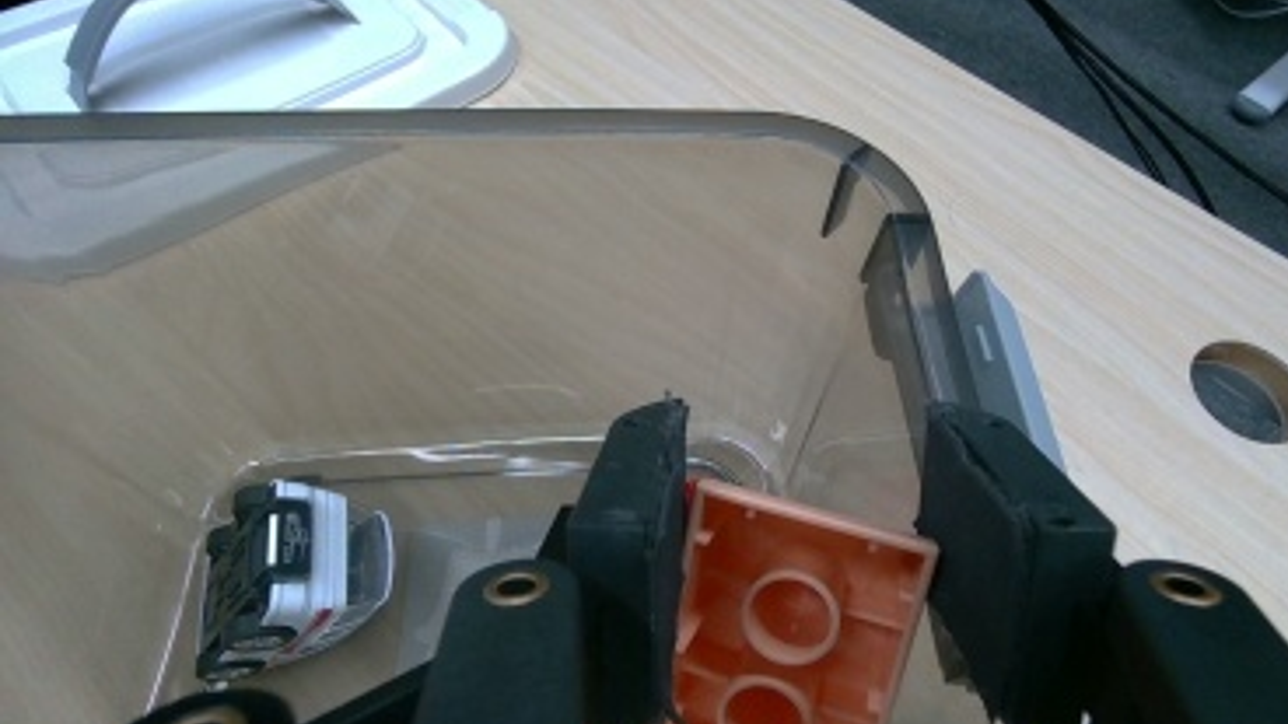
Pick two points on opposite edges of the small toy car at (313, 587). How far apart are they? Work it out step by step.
True size ~ 5.3 cm
Opposite edges: (208, 578), (385, 594)
Size in the image = sqrt((385 - 208)**2 + (594 - 578)**2) = 178 px
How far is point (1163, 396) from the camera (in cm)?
30.8
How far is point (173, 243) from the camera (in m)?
0.191
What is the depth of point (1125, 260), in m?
0.345
